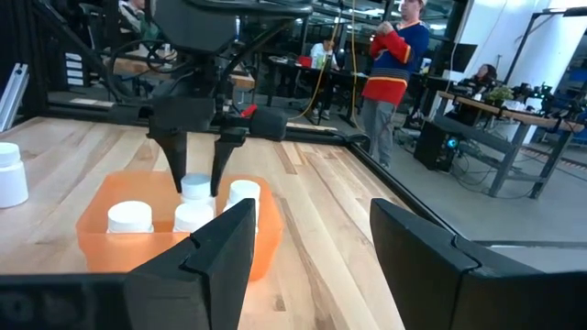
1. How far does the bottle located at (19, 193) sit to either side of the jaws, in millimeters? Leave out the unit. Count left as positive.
344
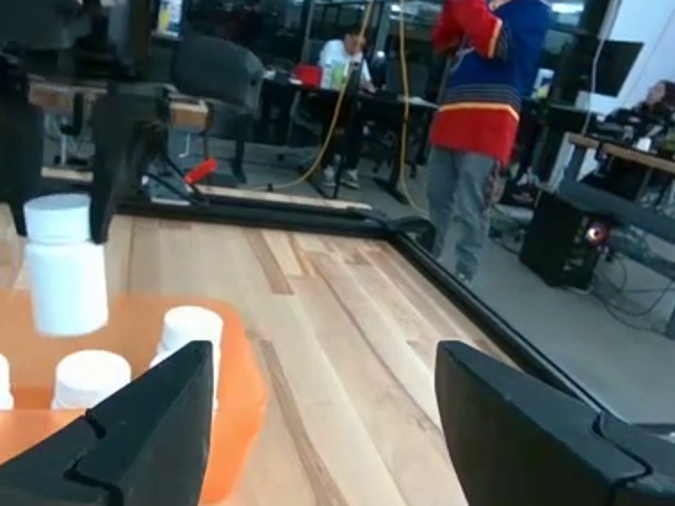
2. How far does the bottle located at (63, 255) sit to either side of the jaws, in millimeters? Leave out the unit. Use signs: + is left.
123
